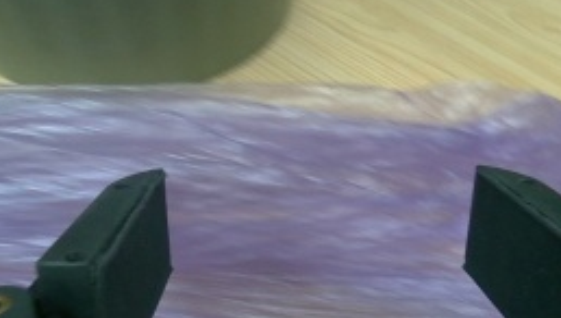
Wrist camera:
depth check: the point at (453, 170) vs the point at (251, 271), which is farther The point at (453, 170).
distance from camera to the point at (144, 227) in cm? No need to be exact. About 8cm.
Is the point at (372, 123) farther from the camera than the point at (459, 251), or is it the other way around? The point at (372, 123).
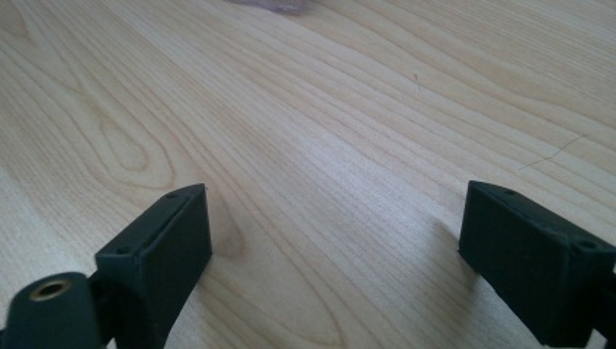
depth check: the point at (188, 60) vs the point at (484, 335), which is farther The point at (188, 60).
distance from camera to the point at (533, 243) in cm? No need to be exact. About 6cm.
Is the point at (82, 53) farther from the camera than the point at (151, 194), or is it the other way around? The point at (82, 53).
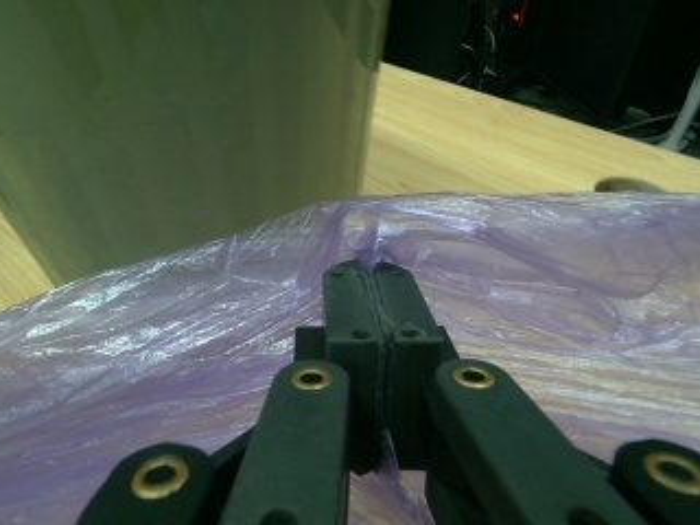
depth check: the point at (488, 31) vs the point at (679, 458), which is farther The point at (488, 31).
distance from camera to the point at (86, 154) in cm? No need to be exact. About 15cm.
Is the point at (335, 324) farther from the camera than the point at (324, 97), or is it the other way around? The point at (324, 97).
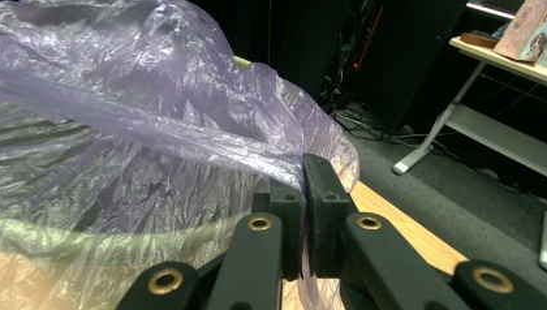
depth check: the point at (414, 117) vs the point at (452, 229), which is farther The point at (414, 117).
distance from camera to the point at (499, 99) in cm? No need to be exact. About 162cm.
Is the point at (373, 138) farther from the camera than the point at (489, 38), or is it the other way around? The point at (373, 138).
